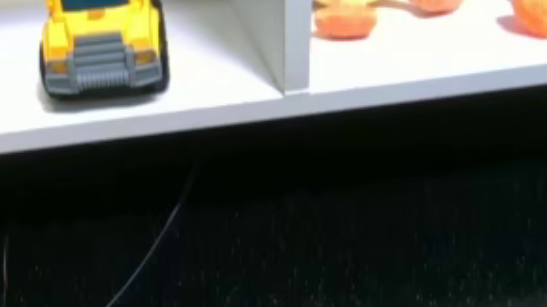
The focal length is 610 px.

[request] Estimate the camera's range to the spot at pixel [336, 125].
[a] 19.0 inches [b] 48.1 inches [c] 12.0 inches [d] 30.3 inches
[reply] [a] 19.0 inches
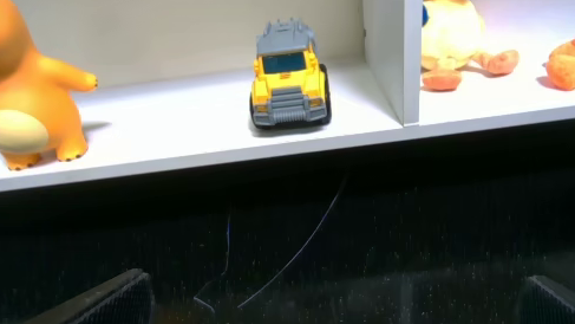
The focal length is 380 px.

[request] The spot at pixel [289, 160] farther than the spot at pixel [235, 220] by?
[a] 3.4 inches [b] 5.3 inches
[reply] [a] 3.4 inches
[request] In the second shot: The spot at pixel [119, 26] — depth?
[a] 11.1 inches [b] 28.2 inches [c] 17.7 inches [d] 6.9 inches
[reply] [c] 17.7 inches
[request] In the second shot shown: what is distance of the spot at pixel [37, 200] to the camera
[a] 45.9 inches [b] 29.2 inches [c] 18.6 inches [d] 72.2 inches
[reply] [c] 18.6 inches
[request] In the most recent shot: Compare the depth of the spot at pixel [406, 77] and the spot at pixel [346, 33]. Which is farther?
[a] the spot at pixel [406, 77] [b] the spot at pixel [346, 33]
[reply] [b] the spot at pixel [346, 33]
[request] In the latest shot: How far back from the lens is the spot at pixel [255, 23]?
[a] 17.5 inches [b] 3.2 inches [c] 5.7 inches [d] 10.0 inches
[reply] [a] 17.5 inches
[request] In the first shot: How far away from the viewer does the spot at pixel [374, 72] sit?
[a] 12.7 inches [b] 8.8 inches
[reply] [a] 12.7 inches
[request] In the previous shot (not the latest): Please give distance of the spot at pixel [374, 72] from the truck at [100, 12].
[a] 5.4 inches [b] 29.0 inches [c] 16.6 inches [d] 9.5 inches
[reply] [a] 5.4 inches
